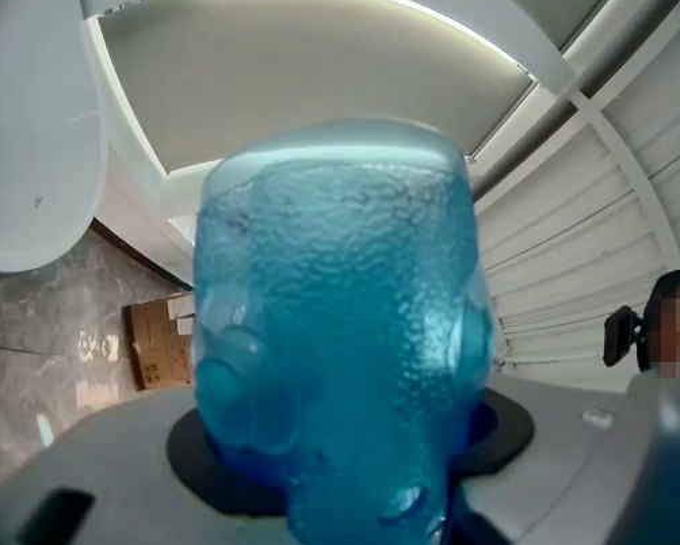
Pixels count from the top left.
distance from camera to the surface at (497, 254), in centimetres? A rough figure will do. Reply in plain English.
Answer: Relative to the camera, the surface at (497, 254) sits at a depth of 169 centimetres.
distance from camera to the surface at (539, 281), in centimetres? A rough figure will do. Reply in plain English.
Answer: Relative to the camera, the surface at (539, 281) sits at a depth of 133 centimetres.
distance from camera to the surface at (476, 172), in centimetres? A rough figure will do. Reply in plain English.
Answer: Relative to the camera, the surface at (476, 172) sits at a depth of 135 centimetres.
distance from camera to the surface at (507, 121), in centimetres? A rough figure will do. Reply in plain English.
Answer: Relative to the camera, the surface at (507, 121) sits at a depth of 95 centimetres.
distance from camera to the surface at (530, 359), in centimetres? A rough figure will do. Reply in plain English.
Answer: Relative to the camera, the surface at (530, 359) sits at a depth of 142 centimetres.
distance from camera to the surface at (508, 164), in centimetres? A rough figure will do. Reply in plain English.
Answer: Relative to the camera, the surface at (508, 164) sits at a depth of 119 centimetres.
